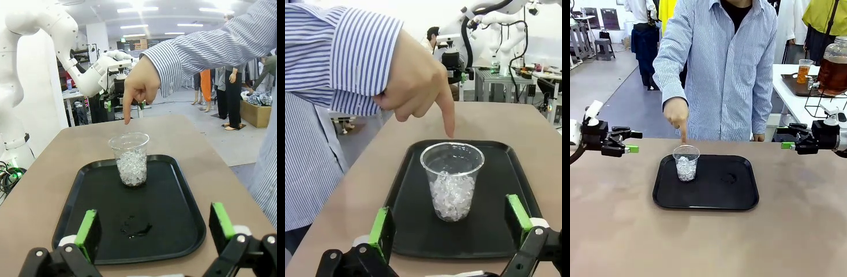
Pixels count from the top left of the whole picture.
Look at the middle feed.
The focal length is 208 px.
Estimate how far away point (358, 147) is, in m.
2.384
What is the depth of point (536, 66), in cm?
233.4
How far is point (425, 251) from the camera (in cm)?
27.8
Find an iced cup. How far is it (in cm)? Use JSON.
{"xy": [452, 181], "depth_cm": 28.4}
